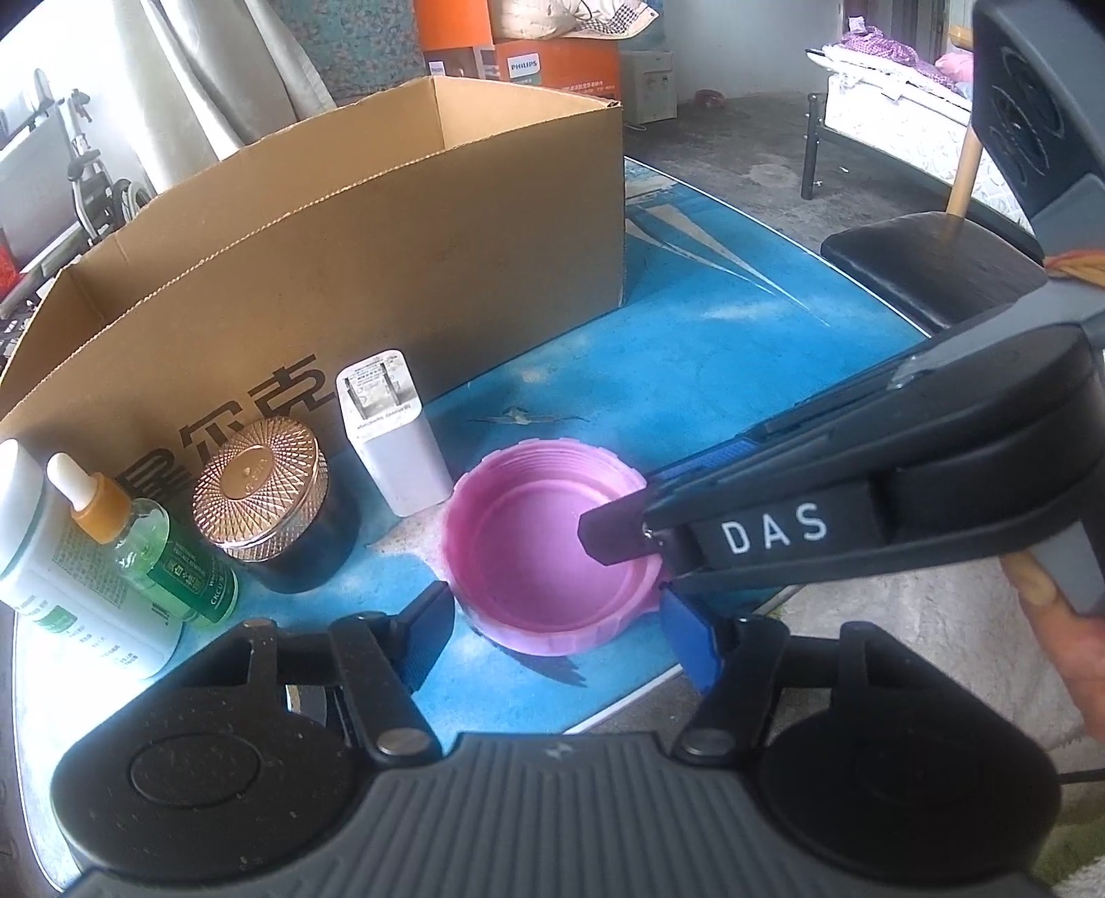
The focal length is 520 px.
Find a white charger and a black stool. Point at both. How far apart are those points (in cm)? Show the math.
White charger: pixel (390, 432), depth ≈ 16.5 cm
Black stool: pixel (925, 262), depth ≈ 39.6 cm
Offset across the image ≈ 47.8 cm
Depth offset = 39.6 - 16.5 = 23.1 cm
Straight-line distance = √(offset across the image² + depth offset²) = √(47.8² + 23.1²) = 53.1 cm
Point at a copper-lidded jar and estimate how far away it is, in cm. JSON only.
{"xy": [266, 494], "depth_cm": 15.7}
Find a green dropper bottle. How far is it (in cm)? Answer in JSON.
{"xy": [148, 546], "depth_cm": 13.6}
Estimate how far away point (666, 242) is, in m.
0.312
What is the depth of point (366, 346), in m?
0.194
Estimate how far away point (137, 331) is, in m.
0.128
